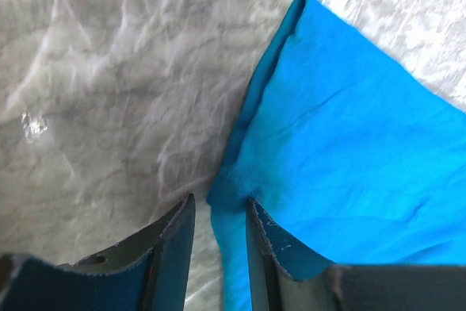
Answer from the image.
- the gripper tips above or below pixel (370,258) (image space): above
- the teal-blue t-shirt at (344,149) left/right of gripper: right
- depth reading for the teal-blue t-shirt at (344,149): 16.7 centimeters
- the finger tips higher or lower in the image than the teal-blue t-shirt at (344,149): lower
